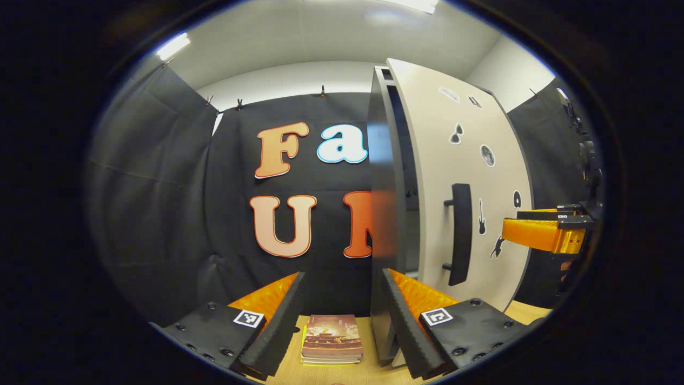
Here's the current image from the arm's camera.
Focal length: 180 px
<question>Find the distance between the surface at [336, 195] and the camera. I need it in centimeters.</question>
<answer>70.7</answer>
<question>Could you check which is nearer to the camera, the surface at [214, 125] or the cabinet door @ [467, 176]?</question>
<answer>cabinet door @ [467, 176]</answer>
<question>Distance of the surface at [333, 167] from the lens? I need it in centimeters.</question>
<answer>74.0</answer>
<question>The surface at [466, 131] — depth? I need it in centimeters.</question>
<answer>23.3</answer>
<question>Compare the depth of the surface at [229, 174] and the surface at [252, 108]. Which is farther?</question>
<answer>surface at [252, 108]</answer>
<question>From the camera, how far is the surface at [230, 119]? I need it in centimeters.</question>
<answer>84.6</answer>
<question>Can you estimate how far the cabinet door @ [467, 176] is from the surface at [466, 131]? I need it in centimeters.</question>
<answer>9.9</answer>
